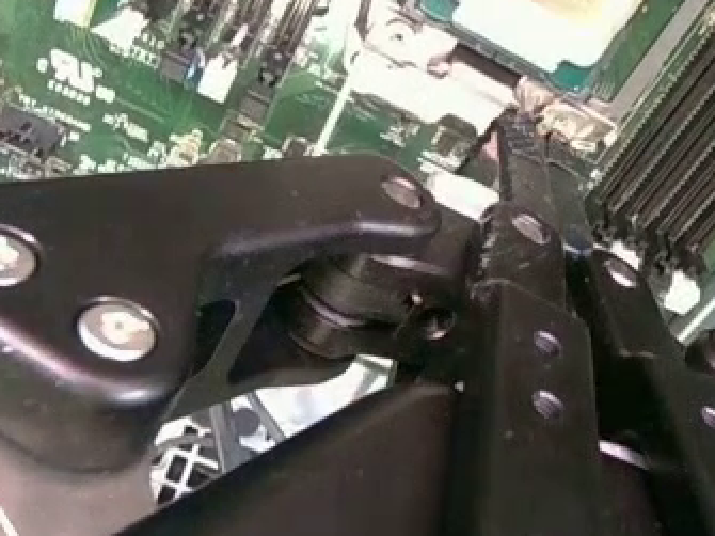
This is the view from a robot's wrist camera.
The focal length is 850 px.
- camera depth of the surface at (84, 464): 7 cm.
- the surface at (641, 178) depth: 22 cm.
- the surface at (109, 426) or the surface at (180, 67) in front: The surface at (109, 426).
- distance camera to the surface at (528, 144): 16 cm.
